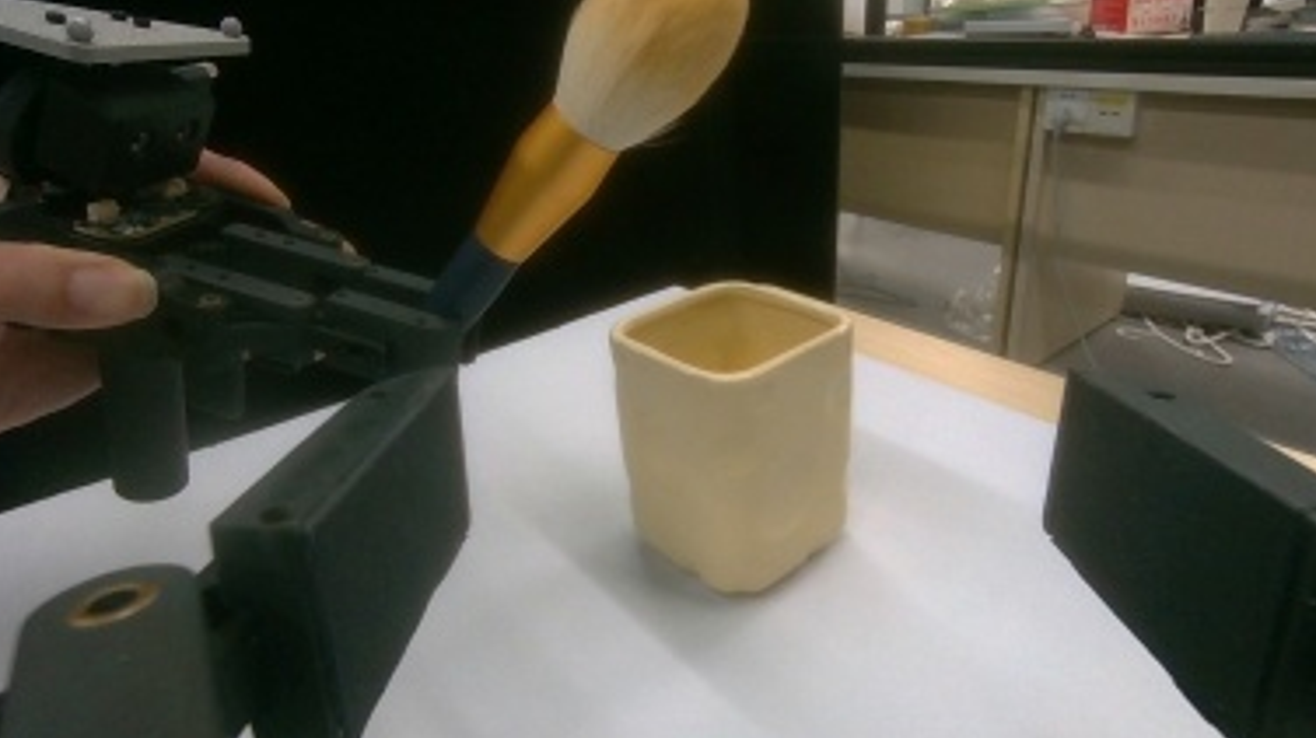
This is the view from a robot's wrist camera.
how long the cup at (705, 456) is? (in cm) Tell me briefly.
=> Around 14.0 cm, longest side.
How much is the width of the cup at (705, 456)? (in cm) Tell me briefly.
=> I'd put it at 9.6 cm.
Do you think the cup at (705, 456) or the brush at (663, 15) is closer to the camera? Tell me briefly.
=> The brush.
